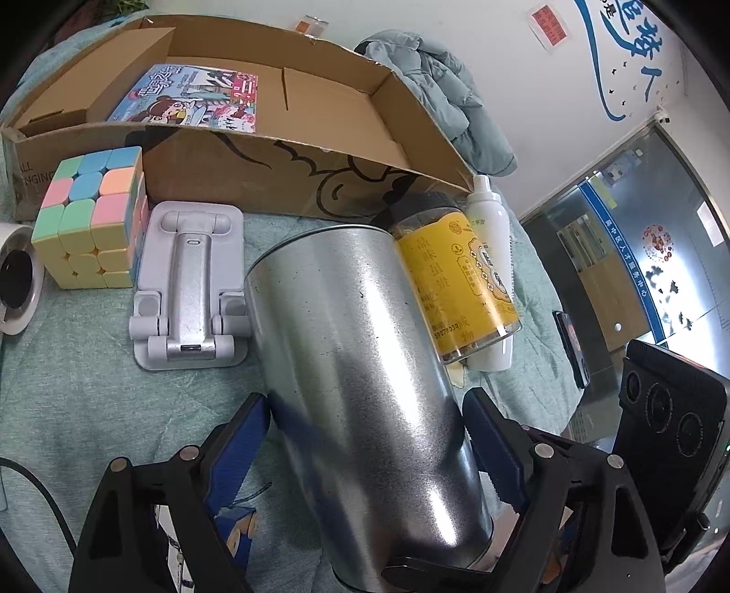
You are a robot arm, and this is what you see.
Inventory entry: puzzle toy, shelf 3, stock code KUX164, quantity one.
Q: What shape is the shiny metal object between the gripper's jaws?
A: It is a cylinder.
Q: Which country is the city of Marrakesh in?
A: Morocco
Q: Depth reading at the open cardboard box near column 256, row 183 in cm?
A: 16.1cm
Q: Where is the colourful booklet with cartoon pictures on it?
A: It is in the open cardboard box.
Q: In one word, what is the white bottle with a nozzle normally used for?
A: Dispensing
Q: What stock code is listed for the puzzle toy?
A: The stock code is KUX164.
